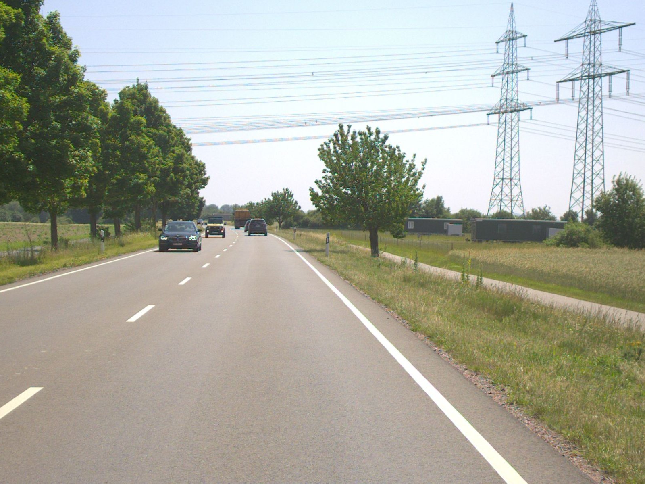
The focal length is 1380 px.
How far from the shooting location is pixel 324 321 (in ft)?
68.2

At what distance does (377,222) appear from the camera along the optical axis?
227ft

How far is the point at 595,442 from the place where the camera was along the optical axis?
9693 mm

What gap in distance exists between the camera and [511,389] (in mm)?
12882

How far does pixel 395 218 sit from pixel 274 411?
57.9 metres

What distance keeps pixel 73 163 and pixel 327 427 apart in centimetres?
3718

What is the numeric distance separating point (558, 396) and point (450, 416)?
1290 millimetres

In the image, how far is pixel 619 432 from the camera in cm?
1002

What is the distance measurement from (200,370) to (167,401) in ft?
8.64

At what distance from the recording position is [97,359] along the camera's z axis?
1503 cm

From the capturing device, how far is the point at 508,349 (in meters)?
16.8

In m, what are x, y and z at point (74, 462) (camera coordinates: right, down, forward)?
(-1.57, 1.38, 8.72)

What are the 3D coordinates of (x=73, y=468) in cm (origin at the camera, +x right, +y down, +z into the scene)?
(-151, 137, 839)

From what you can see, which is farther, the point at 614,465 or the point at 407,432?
the point at 407,432

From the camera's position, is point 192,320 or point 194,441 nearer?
point 194,441

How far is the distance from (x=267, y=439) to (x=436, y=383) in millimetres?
3683

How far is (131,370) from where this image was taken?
14187 mm

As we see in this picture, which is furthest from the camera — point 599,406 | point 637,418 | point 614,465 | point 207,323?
point 207,323

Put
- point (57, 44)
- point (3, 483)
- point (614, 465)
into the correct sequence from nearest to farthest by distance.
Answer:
point (3, 483) < point (614, 465) < point (57, 44)

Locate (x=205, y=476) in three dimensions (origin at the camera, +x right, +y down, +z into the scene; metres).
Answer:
(-0.70, 1.39, 8.23)

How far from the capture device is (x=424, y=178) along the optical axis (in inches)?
2789

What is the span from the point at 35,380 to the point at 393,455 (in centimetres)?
497

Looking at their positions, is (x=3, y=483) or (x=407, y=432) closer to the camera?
(x=3, y=483)
